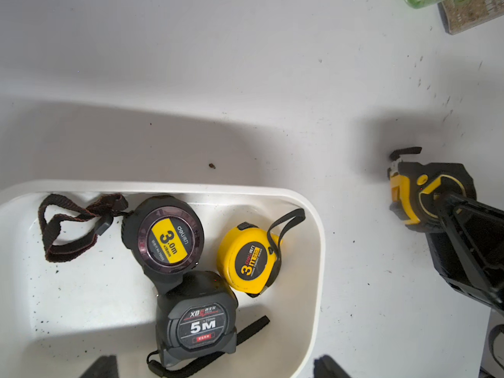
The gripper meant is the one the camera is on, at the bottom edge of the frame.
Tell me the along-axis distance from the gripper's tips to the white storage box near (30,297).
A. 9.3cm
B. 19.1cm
A.

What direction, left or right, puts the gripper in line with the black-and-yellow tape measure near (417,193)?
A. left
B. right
B.

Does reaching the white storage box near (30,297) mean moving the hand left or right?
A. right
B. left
B.

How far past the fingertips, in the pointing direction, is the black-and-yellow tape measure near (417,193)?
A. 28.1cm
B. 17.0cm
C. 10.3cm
B.

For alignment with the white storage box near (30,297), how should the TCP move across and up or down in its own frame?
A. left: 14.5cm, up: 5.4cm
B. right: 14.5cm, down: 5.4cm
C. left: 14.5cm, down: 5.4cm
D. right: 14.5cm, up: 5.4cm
C.

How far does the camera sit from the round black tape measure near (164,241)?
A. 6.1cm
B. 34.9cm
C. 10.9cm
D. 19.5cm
D.

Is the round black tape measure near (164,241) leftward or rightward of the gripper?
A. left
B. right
A.

